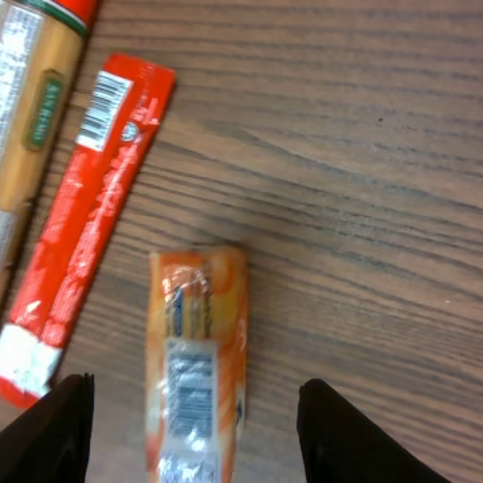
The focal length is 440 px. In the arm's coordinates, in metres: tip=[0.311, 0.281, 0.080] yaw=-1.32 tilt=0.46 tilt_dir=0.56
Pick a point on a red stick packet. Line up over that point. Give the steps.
Red stick packet: at (132, 89)
Where the gripper would land: (215, 361)
Error right in the picture ≈ -0.041 m
Error up in the picture ≈ 0.098 m
Picture right, in the arm's axes = (cos(yaw), sin(yaw)) = (cos(-1.32), sin(-1.32)) = (0.248, -0.969)
Picture up, in the arm's axes = (-sin(yaw), cos(yaw)) = (0.969, 0.248)
Move = error right · picture right + error up · picture up = -0.041 · (0.248, -0.969) + 0.098 · (0.969, 0.248) = (0.085, 0.064) m
New position = tip + move = (0.311, 0.281) + (0.085, 0.064) = (0.396, 0.345) m
Distance to move = √(0.085² + 0.064²) = 0.106 m
Lined up before moving (within 0.02 m)? 0.106 ≥ 0.02, so no
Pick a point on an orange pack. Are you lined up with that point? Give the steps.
Orange pack: at (197, 289)
Where the gripper would land: (215, 361)
Error right in the picture ≈ -0.006 m
Error up in the picture ≈ 0.021 m
Picture right, in the arm's axes = (cos(yaw), sin(yaw)) = (cos(-1.32), sin(-1.32)) = (0.248, -0.969)
Picture up, in the arm's axes = (-sin(yaw), cos(yaw)) = (0.969, 0.248)
Move = error right · picture right + error up · picture up = -0.006 · (0.248, -0.969) + 0.021 · (0.969, 0.248) = (0.019, 0.011) m
New position = tip + move = (0.311, 0.281) + (0.019, 0.011) = (0.330, 0.292) m
Distance to move = √(0.019² + 0.011²) = 0.022 m
Lined up (within 0.02 m)? 0.022 ≥ 0.02, so no
